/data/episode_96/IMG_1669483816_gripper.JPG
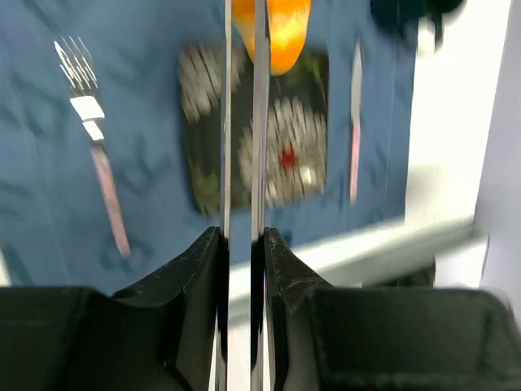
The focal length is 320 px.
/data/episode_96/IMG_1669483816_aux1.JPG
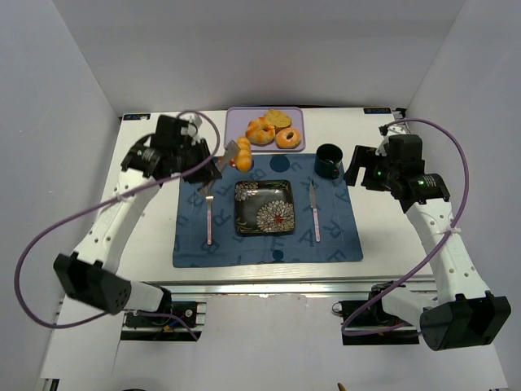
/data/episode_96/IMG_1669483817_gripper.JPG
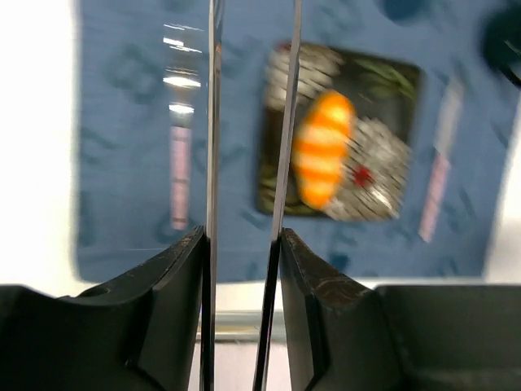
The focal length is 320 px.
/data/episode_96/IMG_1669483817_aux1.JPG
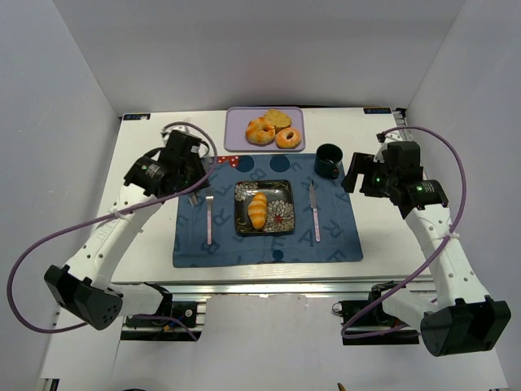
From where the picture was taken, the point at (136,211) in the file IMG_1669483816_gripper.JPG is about thirty-six centimetres away.
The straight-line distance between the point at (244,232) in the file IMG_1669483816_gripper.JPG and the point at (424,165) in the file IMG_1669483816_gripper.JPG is thirty-seven centimetres.
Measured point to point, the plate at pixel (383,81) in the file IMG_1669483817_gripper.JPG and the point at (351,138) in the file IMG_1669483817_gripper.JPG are seven centimetres apart.
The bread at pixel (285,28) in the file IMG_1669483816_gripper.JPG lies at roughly nineteen centimetres from the camera.
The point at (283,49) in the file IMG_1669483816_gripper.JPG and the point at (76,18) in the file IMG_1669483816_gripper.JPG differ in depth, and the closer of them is the point at (283,49) in the file IMG_1669483816_gripper.JPG.
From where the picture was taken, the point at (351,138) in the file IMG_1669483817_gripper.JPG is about thirty-nine centimetres away.
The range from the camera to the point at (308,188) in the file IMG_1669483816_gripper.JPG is forty-five centimetres.
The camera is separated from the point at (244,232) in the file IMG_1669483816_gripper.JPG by forty-three centimetres.
